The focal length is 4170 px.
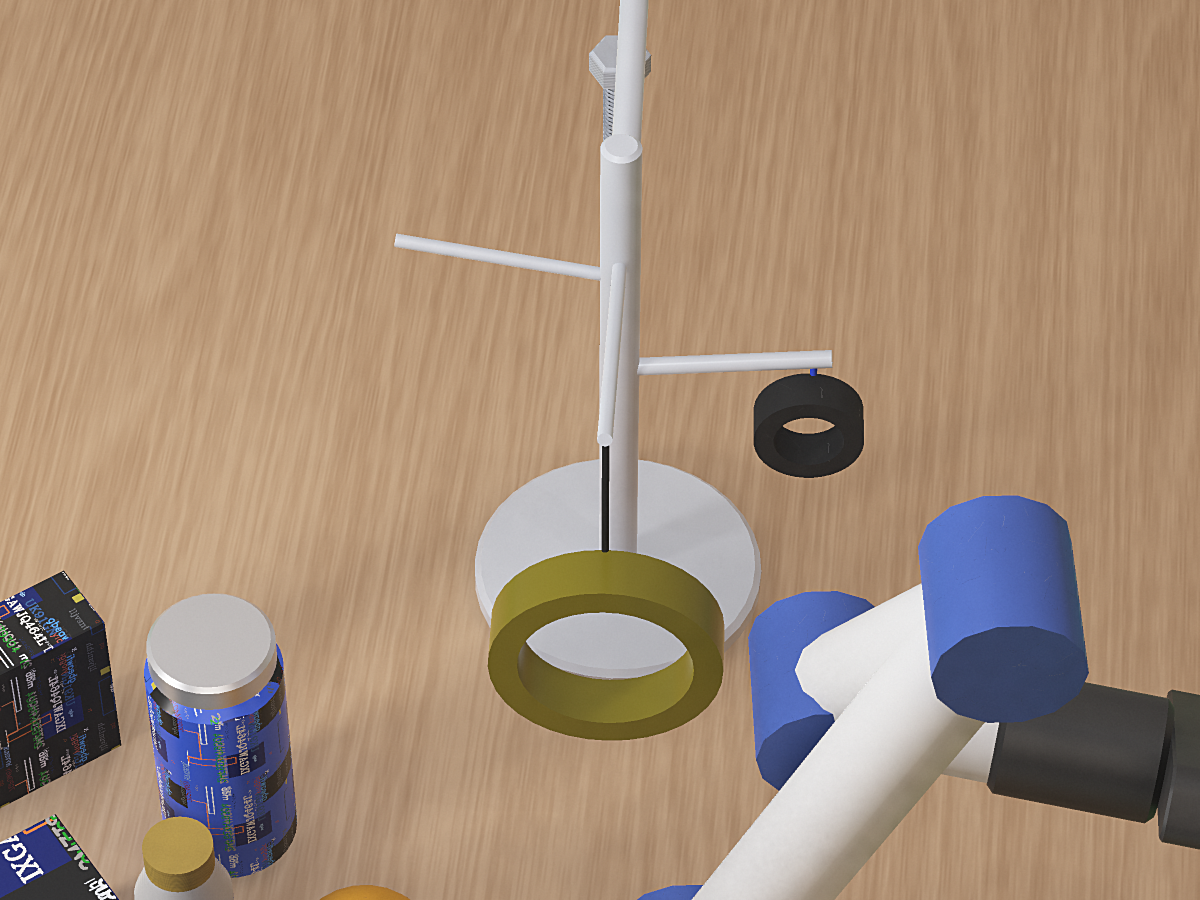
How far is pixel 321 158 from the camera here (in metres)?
2.19

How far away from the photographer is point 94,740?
75.39 inches

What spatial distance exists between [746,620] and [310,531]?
21.8 centimetres

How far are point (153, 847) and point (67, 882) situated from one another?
0.06 meters

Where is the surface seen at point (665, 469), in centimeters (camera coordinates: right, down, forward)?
(3.2, 0.9, 202.5)

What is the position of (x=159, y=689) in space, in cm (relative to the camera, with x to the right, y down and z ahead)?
(-18.9, 10.3, 179.2)

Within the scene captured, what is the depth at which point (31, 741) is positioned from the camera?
1.89 m

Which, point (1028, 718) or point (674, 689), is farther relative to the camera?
point (674, 689)

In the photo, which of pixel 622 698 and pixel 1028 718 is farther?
pixel 622 698

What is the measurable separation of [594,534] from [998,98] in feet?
1.26

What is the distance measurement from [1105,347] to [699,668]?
0.41m

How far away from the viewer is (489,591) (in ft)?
6.48

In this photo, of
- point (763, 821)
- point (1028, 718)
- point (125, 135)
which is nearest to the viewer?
point (1028, 718)

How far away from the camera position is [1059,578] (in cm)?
151.6

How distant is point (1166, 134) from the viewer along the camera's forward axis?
2200 mm

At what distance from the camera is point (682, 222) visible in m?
2.16

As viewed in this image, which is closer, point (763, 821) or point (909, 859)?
point (763, 821)

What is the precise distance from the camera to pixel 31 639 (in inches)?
73.01

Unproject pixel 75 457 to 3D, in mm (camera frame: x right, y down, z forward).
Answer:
(-258, 4, 2048)

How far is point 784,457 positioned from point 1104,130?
39.6 centimetres

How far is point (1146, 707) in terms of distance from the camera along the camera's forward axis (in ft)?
5.38

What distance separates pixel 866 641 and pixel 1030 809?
348 mm

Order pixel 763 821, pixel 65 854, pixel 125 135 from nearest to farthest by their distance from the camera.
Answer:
pixel 763 821
pixel 65 854
pixel 125 135
